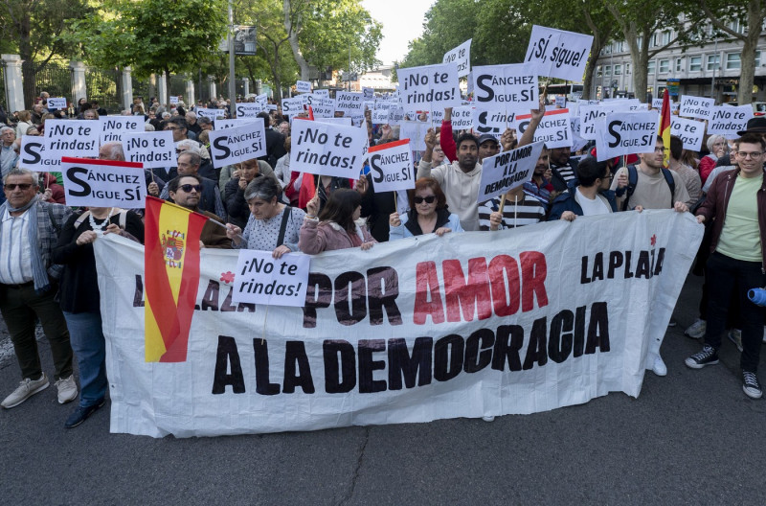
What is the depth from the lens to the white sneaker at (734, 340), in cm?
606.2
